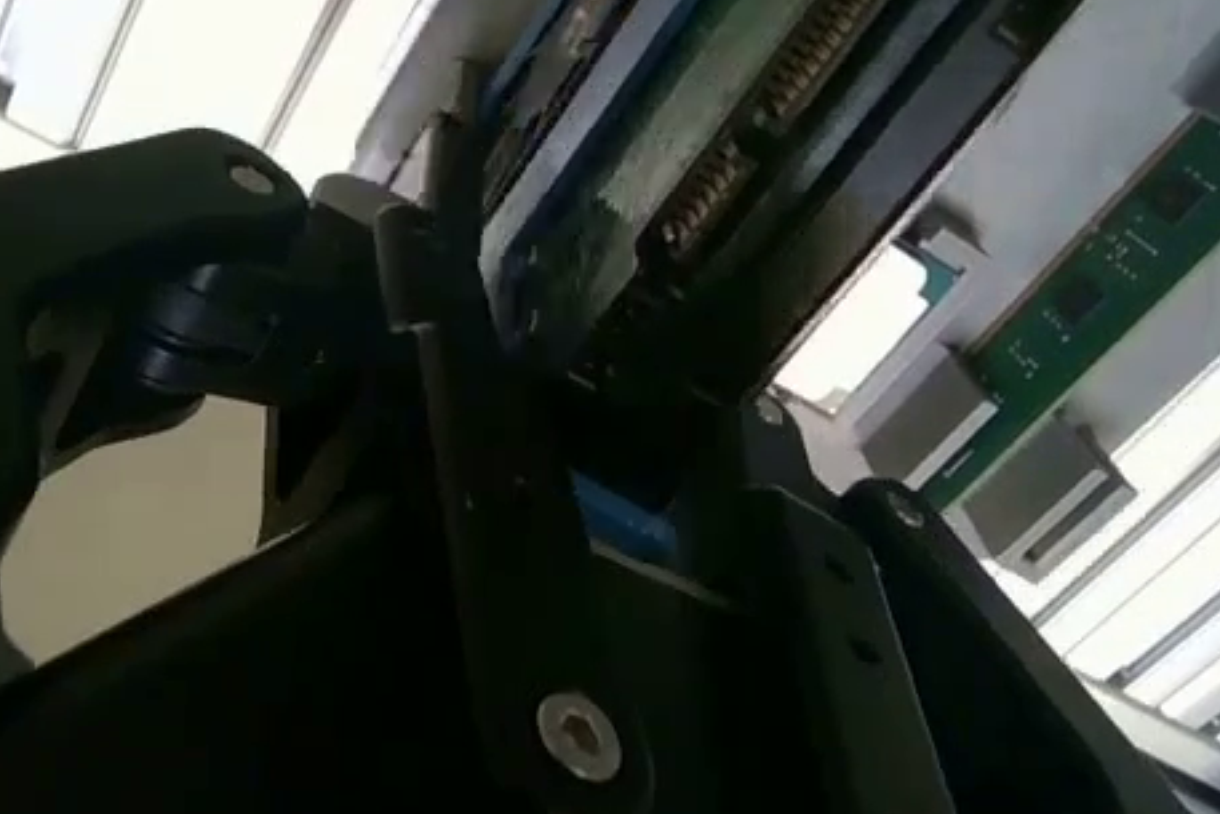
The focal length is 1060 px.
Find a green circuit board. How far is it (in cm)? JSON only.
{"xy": [1173, 217], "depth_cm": 23.0}
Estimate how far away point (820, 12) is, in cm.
10.4
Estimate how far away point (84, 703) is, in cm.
6.2
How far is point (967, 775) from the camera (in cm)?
8.9
